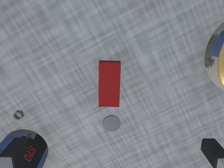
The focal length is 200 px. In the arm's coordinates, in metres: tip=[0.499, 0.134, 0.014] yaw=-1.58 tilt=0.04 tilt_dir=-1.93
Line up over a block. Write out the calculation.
Block: pixel (109, 83)
Where the gripper would land: (110, 90)
Offset right in the image ~ -0.001 m
Offset up in the image ~ 0.008 m
Image right, in the arm's axes = (cos(yaw), sin(yaw)) = (cos(-1.58), sin(-1.58)) = (-0.009, -1.000)
Image up, in the arm's axes = (-sin(yaw), cos(yaw)) = (1.000, -0.009)
Move = offset right * image right + offset up * image up = -0.001 * (-0.009, -1.000) + 0.008 * (1.000, -0.009) = (0.008, 0.001) m
Target = tip + move = (0.499, 0.134) + (0.008, 0.001) = (0.507, 0.135) m
Length of the move = sqrt(0.008**2 + 0.001**2) = 0.008 m
Already lined up (within 0.02 m)? 0.008 < 0.02, so yes
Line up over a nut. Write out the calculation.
Nut: pixel (17, 117)
Where the gripper would land: (110, 90)
Offset right in the image ~ -0.104 m
Offset up in the image ~ -0.034 m
Image right, in the arm's axes = (cos(yaw), sin(yaw)) = (cos(-1.58), sin(-1.58)) = (-0.009, -1.000)
Image up, in the arm's axes = (-sin(yaw), cos(yaw)) = (1.000, -0.009)
Move = offset right * image right + offset up * image up = -0.104 * (-0.009, -1.000) + (-0.034) * (1.000, -0.009) = (-0.033, 0.104) m
Target = tip + move = (0.499, 0.134) + (-0.033, 0.104) = (0.466, 0.238) m
Length of the move = sqrt((-0.033)**2 + 0.104**2) = 0.109 m
Already lined up (within 0.02 m)? 0.109 >= 0.02, so no
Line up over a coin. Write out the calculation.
Coin: pixel (111, 123)
Where the gripper would land: (110, 90)
Offset right in the image ~ 0.001 m
Offset up in the image ~ -0.043 m
Image right, in the arm's axes = (cos(yaw), sin(yaw)) = (cos(-1.58), sin(-1.58)) = (-0.009, -1.000)
Image up, in the arm's axes = (-sin(yaw), cos(yaw)) = (1.000, -0.009)
Move = offset right * image right + offset up * image up = 0.001 * (-0.009, -1.000) + (-0.043) * (1.000, -0.009) = (-0.043, -0.001) m
Target = tip + move = (0.499, 0.134) + (-0.043, -0.001) = (0.456, 0.133) m
Length of the move = sqrt((-0.043)**2 + (-0.001)**2) = 0.043 m
Already lined up (within 0.02 m)? 0.043 >= 0.02, so no
